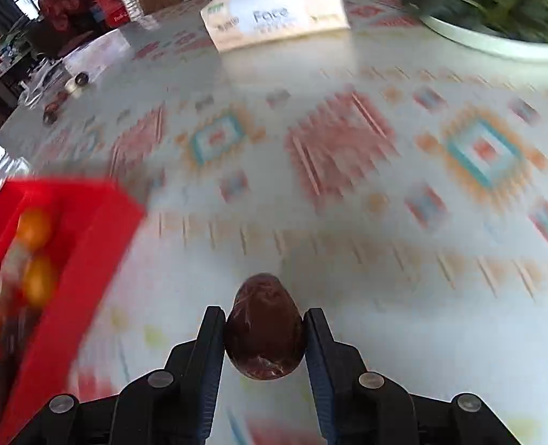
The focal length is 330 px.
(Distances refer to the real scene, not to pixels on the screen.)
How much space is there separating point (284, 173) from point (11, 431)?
23.7 cm

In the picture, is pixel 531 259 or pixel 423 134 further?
pixel 423 134

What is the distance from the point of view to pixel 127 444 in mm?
53

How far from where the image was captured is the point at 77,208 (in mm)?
251

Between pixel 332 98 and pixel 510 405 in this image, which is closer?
pixel 510 405

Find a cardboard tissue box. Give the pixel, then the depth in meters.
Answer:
[273, 15], 0.276 meters

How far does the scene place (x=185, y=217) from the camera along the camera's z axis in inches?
8.11

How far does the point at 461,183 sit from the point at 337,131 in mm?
86

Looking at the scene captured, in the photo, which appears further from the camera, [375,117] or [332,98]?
[332,98]

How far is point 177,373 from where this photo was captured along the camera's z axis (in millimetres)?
81

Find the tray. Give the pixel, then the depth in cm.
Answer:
(76, 257), 16.9 cm

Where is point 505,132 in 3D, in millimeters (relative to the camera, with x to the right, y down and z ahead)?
(145, -57, 165)

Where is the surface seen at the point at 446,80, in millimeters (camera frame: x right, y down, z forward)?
(128, -105, 204)

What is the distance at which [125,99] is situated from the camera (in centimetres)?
34.9

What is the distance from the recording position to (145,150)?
0.266 m

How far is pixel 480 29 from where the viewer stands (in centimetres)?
20.0

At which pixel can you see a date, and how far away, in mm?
[263, 327], 106 mm

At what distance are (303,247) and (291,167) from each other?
5.7cm

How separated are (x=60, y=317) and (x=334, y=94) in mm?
238

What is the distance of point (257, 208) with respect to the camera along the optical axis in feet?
0.628
